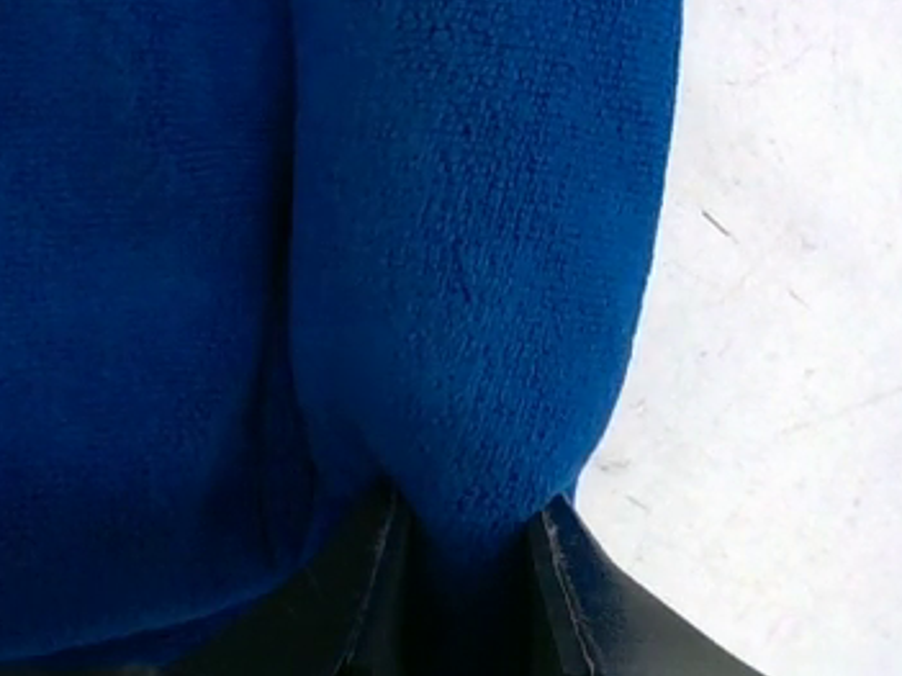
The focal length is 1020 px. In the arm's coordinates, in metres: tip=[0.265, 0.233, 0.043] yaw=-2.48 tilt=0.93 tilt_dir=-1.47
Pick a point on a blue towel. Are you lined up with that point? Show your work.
Blue towel: pixel (152, 137)
Spot straight below the gripper: (348, 462)
Gap right in the image ≈ -0.037 m
Gap up in the image ≈ 0.053 m
Image right, in the arm's axes = (cos(yaw), sin(yaw)) = (cos(-2.48), sin(-2.48)) = (-0.789, -0.614)
Image up, in the arm's axes = (-sin(yaw), cos(yaw)) = (0.614, -0.789)
Move = gap right * image right + gap up * image up = -0.037 * (-0.789, -0.614) + 0.053 * (0.614, -0.789) = (0.062, -0.019) m
Target = tip + move = (0.265, 0.233) + (0.062, -0.019) = (0.327, 0.214) m
Length of the move = sqrt(0.062^2 + (-0.019)^2) = 0.065 m
Lined up (within 0.02 m)? 0.065 >= 0.02, so no
